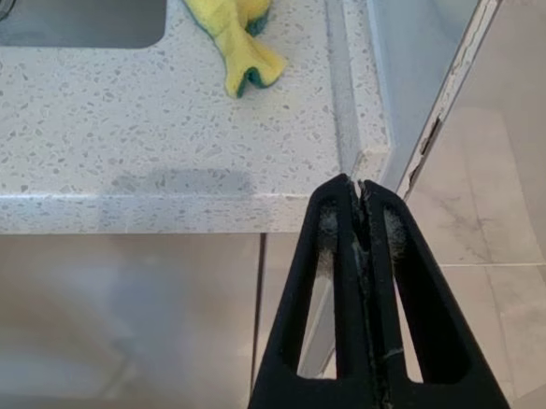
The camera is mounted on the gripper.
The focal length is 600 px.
How much distance separates the camera from the spot at pixel 137,174? Use a full sentence.
The distance from the camera to the spot at pixel 137,174 is 297 mm.
Taking depth into account, what's the distance between the spot at pixel 137,174 and the spot at pixel 3,114? Use a full sentence.
The estimated distance from the spot at pixel 3,114 to the spot at pixel 137,174 is 79 mm.
Which of these is closer to the viewer: the spot at pixel 447,161 or the spot at pixel 3,114? Use a full sentence.
Between the spot at pixel 447,161 and the spot at pixel 3,114, the one closer to the camera is the spot at pixel 447,161.
Give me the range from the camera to the spot at pixel 426,24. Use a full sentence.
The spot at pixel 426,24 has a depth from the camera of 222 mm.
